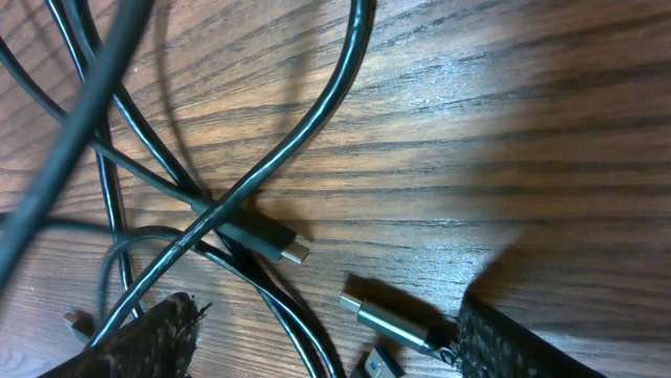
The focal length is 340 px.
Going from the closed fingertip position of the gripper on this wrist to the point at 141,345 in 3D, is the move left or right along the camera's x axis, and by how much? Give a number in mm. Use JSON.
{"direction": "left", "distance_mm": 37}

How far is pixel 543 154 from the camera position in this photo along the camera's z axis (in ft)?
0.24

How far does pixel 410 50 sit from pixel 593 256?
0.06 metres

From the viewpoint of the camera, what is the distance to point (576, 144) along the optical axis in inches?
2.74

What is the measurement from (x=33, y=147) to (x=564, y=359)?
21.3 cm

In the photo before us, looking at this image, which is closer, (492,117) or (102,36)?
(492,117)

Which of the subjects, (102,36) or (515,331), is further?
(102,36)

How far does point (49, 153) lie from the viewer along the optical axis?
15.3 cm

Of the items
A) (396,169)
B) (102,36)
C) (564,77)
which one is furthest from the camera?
(102,36)

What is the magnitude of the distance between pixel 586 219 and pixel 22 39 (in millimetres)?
194

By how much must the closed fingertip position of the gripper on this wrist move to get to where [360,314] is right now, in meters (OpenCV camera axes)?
(0.009, 0.005, 0.012)

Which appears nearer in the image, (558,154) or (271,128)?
(558,154)

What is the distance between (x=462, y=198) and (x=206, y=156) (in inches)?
3.23

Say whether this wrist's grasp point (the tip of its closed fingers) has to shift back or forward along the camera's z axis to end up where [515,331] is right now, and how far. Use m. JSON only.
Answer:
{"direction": "back", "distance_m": 0.023}

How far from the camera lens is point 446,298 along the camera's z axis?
0.320ft

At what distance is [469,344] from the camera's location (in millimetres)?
89

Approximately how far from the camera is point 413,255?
0.10m

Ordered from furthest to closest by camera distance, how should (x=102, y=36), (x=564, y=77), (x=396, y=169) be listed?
(x=102, y=36) > (x=396, y=169) > (x=564, y=77)

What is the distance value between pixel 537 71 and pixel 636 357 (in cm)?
7.3

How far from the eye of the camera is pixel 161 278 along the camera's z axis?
15.7 centimetres

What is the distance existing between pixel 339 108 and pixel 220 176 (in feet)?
0.17

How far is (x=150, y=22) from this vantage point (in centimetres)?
10.2

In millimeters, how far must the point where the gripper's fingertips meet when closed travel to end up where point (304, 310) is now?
33

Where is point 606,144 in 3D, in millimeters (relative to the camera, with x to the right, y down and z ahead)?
(55, -9, 68)

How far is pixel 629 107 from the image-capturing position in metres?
0.06

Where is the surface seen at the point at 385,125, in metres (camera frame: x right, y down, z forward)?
(0.013, -0.015, 0.085)

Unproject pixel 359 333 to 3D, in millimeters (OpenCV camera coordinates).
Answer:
(9, 51, 118)
